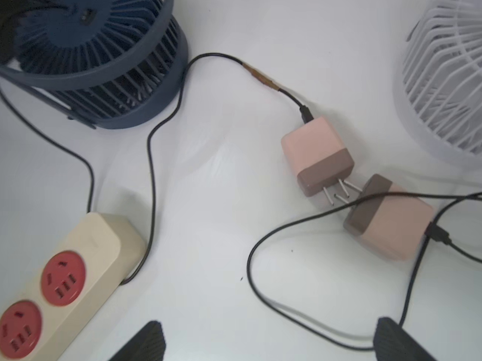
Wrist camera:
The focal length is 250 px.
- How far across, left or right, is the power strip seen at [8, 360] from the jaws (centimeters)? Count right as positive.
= -19.3
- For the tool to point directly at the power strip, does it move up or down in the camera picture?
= down
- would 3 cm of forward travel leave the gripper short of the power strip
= Yes
